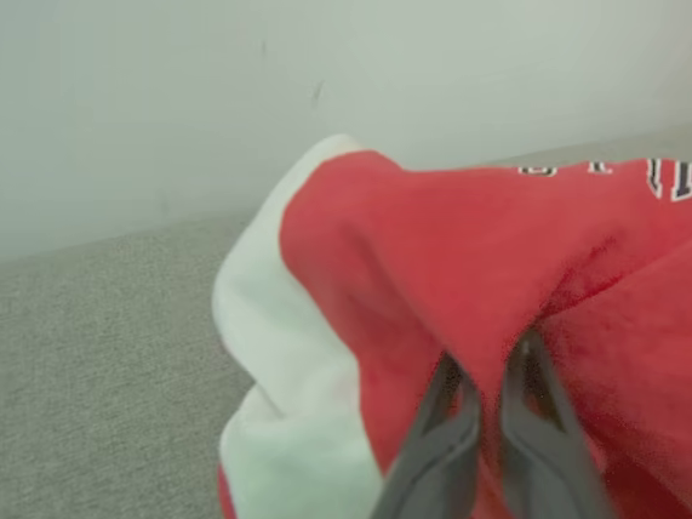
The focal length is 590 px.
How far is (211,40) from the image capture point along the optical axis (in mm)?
423

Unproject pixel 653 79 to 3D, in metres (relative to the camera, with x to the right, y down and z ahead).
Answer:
(0.305, -0.185, 0.557)

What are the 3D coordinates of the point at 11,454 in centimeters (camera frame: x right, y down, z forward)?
(-9.8, 5.8, 19.1)

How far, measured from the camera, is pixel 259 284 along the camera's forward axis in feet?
0.412

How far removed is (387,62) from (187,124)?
0.496 ft

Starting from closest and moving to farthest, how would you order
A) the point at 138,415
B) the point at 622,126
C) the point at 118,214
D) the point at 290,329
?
1. the point at 290,329
2. the point at 138,415
3. the point at 118,214
4. the point at 622,126

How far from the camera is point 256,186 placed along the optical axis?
484 millimetres

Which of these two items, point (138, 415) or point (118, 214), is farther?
point (118, 214)

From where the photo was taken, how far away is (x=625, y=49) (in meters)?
0.528

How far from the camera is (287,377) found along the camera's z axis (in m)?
0.119

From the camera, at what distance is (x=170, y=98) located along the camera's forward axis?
43.3 centimetres

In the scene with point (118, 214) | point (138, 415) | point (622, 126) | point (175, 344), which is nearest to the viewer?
point (138, 415)

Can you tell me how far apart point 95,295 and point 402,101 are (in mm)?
305

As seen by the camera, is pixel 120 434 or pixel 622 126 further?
pixel 622 126

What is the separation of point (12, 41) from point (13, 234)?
125mm

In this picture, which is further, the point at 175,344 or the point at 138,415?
the point at 175,344

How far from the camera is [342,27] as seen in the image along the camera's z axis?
44.3 cm

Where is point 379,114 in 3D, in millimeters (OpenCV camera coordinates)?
(28, -115, 487)

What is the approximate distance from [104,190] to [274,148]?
119mm

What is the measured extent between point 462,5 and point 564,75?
126 mm

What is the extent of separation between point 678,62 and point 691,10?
0.161ft

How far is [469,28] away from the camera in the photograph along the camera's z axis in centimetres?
47.2

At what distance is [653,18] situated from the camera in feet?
1.712
